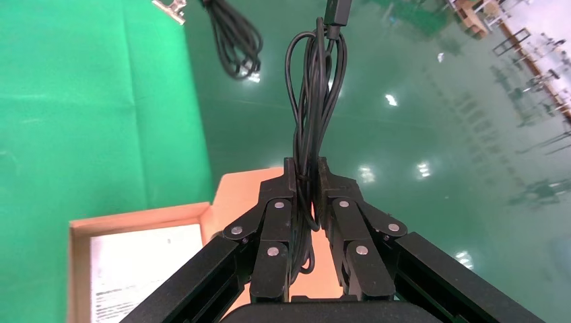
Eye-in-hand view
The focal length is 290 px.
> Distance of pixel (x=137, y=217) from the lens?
about 38.9 cm
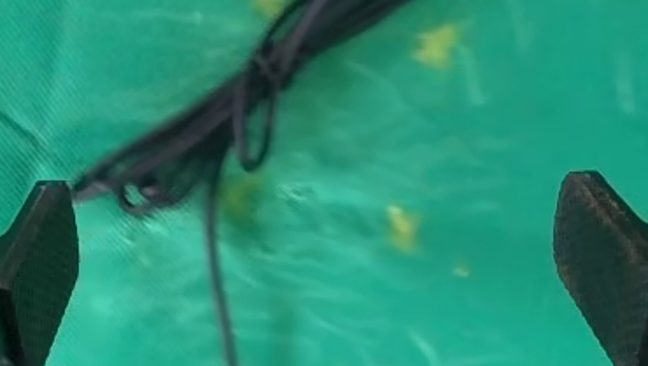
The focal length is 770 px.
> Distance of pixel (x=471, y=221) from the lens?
about 26.1 cm
